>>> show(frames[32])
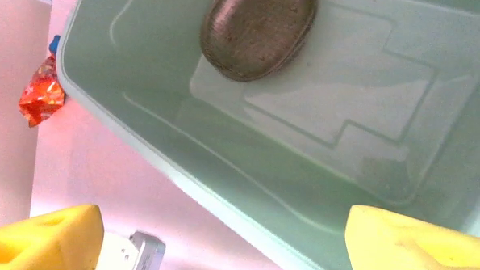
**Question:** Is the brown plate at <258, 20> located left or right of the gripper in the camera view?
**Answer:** right

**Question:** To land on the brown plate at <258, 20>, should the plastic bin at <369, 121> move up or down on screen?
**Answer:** up

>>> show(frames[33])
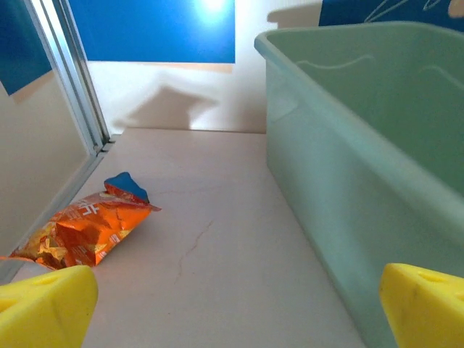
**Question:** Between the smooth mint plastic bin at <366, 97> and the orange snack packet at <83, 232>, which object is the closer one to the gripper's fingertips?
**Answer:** orange snack packet

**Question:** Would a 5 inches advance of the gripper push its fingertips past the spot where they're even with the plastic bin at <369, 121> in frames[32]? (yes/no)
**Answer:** no

